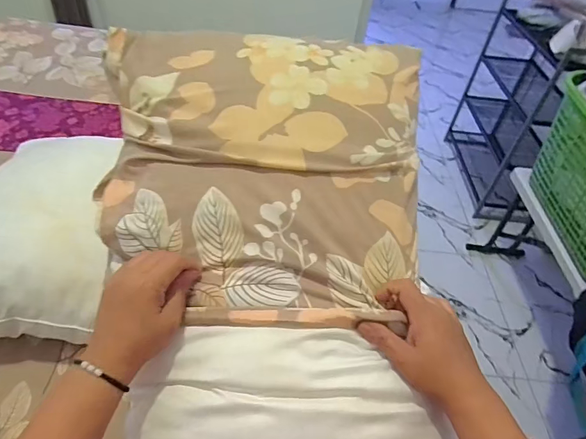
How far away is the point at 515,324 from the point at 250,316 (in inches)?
50.38

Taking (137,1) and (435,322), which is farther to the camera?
(137,1)

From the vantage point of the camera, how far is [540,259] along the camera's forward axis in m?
1.561

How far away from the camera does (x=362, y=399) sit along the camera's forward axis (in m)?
0.363

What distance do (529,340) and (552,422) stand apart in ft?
0.776

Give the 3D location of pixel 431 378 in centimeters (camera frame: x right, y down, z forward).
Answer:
(12.8, 14.7, 37.5)

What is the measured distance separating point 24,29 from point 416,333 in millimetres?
1473

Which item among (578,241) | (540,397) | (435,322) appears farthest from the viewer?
(540,397)

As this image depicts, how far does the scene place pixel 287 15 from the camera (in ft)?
5.792

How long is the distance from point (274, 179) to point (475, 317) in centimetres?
122.2

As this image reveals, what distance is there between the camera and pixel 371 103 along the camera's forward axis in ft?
1.542

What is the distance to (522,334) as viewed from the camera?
133.9cm

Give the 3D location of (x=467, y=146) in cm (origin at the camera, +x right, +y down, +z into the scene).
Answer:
(89.5, -37.8, 210.5)

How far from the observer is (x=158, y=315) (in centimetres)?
34.9

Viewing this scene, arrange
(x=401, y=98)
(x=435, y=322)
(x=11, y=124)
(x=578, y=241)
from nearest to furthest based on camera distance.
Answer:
(x=435, y=322) < (x=401, y=98) < (x=11, y=124) < (x=578, y=241)

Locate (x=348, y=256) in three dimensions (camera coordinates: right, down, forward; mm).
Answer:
(57, 39, 417)

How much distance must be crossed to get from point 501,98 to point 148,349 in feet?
6.436

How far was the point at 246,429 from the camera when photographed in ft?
1.139

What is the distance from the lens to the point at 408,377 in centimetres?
38.4

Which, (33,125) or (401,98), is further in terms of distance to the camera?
(33,125)

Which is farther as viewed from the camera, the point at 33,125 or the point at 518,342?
the point at 518,342

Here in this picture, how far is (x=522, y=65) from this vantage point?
181.3 centimetres

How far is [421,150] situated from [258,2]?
3.514 feet
